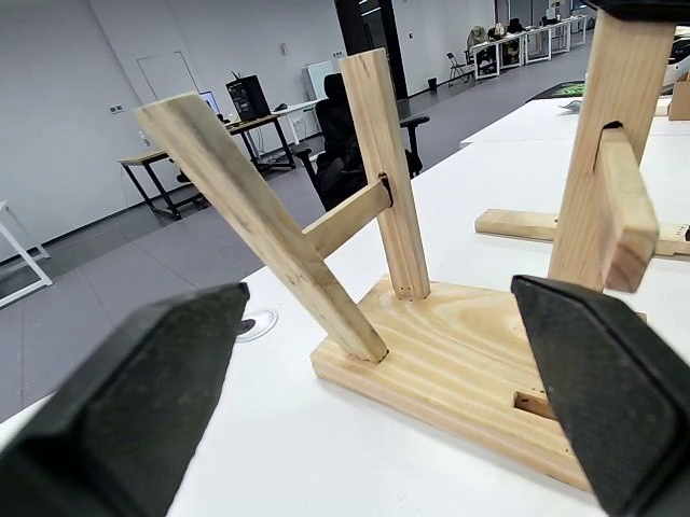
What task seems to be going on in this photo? A small piece of wooden furniture, likely a stool, seems to be being put together.
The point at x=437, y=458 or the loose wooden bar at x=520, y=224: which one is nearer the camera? the point at x=437, y=458
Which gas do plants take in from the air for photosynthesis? Carbon dioxide
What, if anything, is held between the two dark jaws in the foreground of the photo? Nothing seems to be held, as the jaws are spread open.
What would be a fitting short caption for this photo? Partly assembled wooden stool on a white table
